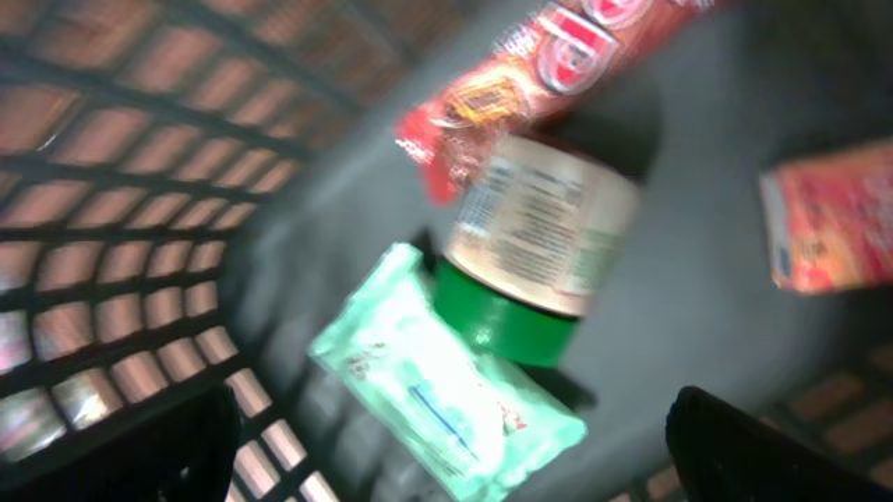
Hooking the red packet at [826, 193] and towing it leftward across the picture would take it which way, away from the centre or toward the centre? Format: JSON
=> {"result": "toward the centre"}
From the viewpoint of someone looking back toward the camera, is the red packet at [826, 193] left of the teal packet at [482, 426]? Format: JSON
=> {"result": "yes"}
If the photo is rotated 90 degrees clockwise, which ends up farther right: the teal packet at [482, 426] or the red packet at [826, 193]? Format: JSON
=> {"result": "the red packet"}
